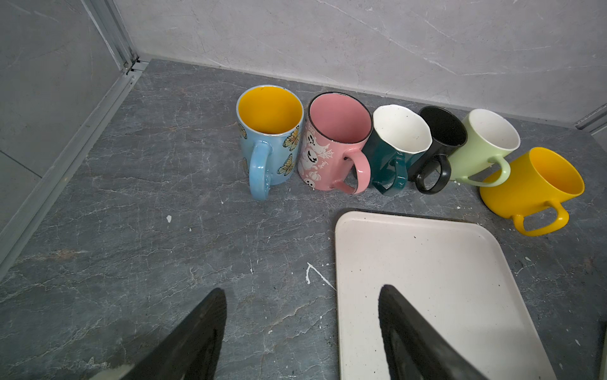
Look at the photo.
Where does the handle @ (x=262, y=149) lie, in centimetres, relative to the point between the gripper's closed fingertips? Use camera axes x right, y down, z forward.

(-4.7, -8.4, 15.1)

